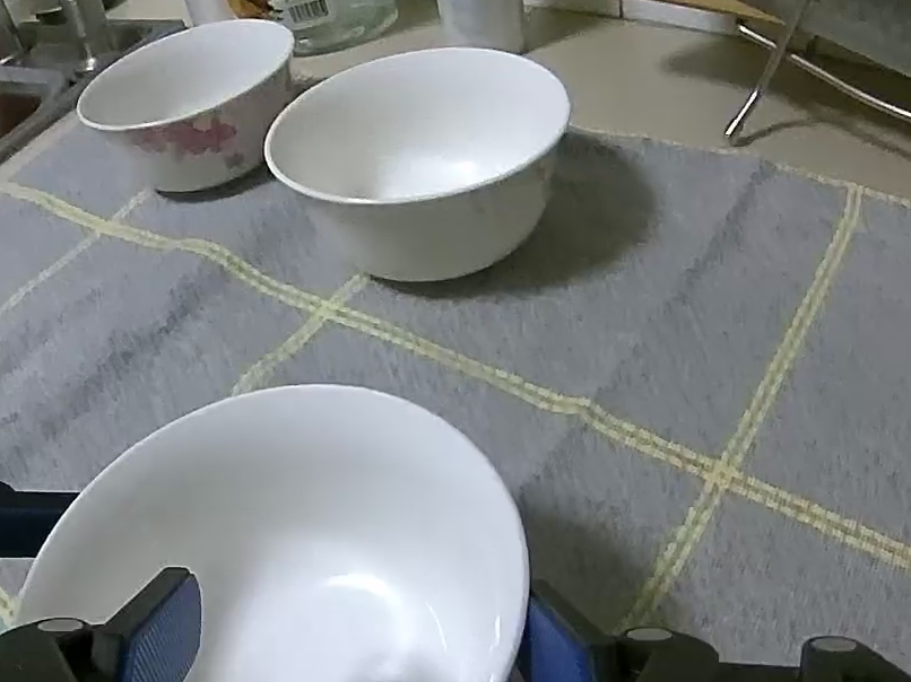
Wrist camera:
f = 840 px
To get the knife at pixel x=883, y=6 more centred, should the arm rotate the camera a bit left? no
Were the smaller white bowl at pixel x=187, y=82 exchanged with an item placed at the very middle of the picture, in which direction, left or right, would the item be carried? left
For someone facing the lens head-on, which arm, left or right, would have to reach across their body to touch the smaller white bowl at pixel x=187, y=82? left
